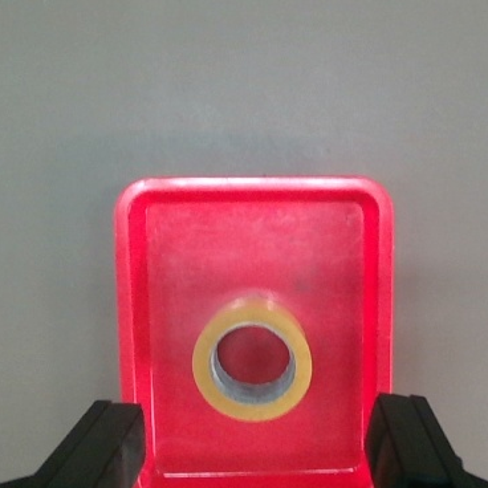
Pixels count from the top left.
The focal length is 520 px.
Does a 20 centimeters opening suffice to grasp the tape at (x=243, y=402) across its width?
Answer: yes
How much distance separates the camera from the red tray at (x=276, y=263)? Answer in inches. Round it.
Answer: 21 inches
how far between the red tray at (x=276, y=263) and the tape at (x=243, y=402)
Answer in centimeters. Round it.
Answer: 14 centimeters
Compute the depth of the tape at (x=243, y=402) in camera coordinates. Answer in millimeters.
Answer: 494 millimeters
